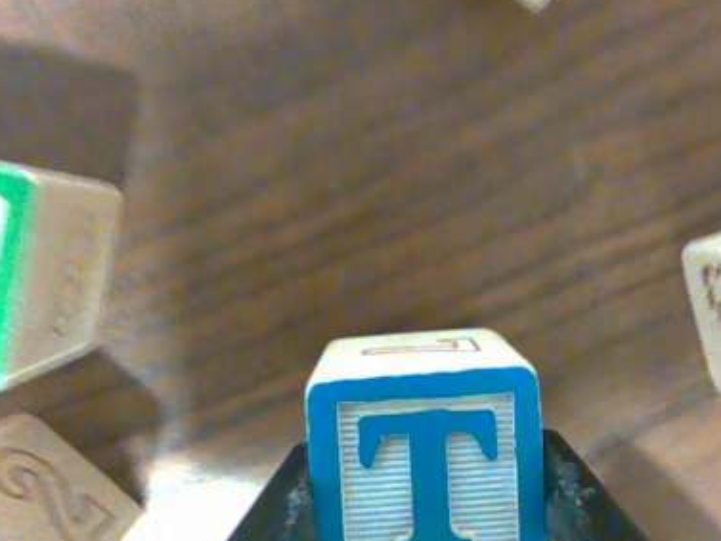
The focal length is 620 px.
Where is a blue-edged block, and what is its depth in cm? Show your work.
Pixel: (427, 507)
Edges: (312, 472), (541, 455)
Apparent size = √((541 - 312)² + (472 - 455)²) = 230 px
Actual size ≈ 3.0 cm
Depth = focal length · actual size / apparent size = 620 · 3.0 / 230 = 8.1 cm
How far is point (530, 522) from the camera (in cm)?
8.0
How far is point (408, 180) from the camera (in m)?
0.11
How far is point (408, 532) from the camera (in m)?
0.08
